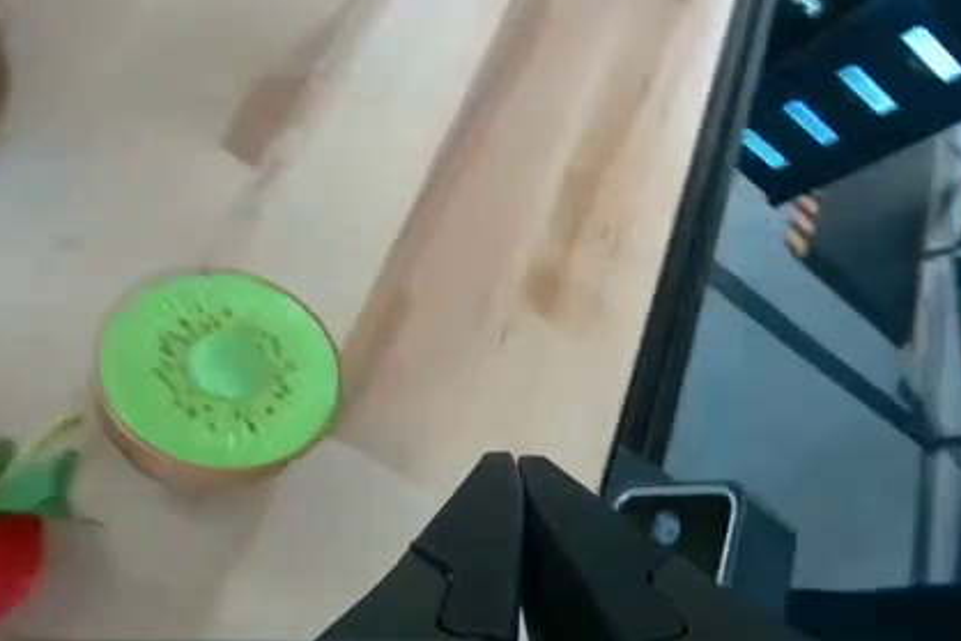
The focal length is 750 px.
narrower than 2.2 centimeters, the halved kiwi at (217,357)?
No.
